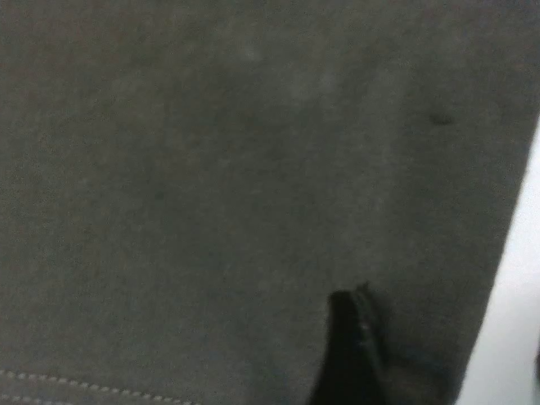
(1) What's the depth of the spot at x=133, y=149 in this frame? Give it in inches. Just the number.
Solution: 4.4
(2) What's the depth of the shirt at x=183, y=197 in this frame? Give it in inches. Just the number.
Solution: 4.6
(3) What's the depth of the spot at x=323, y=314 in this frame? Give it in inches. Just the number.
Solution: 4.8
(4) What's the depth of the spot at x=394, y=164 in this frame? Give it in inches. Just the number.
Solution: 4.5
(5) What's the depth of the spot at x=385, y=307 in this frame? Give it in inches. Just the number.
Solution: 4.5
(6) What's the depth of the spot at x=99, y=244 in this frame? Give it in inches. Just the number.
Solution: 4.6
